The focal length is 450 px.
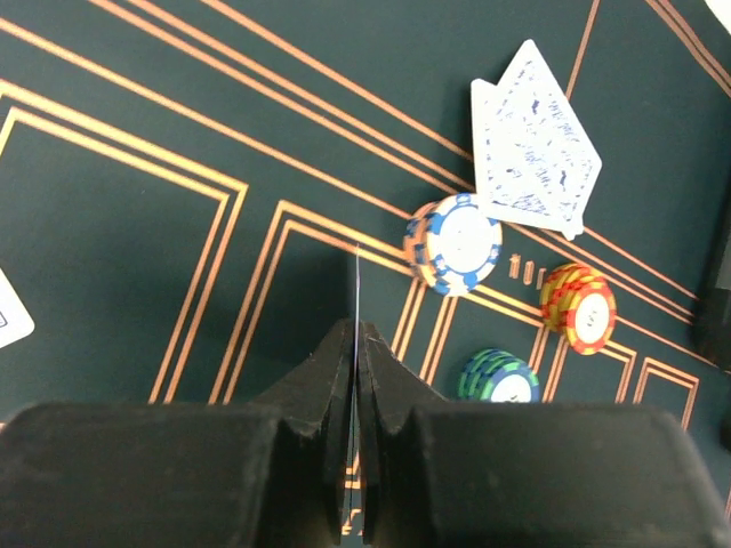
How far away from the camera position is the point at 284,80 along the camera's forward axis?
0.17 metres

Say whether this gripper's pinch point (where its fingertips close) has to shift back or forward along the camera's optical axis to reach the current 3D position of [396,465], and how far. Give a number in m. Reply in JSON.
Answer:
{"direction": "back", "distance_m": 0.107}

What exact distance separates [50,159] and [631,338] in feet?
1.07

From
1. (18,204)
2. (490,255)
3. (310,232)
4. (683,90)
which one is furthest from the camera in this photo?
(683,90)

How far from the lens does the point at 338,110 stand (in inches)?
7.21

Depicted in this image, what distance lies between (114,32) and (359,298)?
129 mm

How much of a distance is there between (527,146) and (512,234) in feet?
0.15

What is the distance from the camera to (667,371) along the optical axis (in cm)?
32.1

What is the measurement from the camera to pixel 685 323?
12.89 inches

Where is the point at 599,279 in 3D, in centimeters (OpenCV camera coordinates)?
(12.9, 0.4, 24.4)

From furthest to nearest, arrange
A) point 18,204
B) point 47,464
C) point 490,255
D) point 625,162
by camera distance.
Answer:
point 625,162 > point 490,255 > point 18,204 > point 47,464

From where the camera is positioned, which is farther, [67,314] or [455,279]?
[455,279]

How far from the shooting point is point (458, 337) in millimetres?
223

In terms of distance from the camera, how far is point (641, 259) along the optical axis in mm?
294

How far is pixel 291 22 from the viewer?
171 mm

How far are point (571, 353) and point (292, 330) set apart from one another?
17.7cm

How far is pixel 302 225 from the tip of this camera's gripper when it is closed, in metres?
0.05

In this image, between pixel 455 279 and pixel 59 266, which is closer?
pixel 59 266

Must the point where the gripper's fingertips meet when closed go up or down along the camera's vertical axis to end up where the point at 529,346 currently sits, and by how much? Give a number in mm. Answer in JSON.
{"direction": "down", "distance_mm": 22}

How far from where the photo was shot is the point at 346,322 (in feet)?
0.47

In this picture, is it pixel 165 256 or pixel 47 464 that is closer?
pixel 47 464

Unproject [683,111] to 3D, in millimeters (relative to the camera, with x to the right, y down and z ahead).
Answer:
(219, -110, 304)

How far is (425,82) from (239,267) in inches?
4.61

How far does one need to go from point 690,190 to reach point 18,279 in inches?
15.25

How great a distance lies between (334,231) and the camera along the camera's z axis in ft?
0.61

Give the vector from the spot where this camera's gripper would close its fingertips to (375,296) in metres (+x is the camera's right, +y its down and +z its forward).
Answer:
(0.008, -0.008, 0.049)

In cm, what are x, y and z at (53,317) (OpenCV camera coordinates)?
(-9.9, 1.5, 14.2)
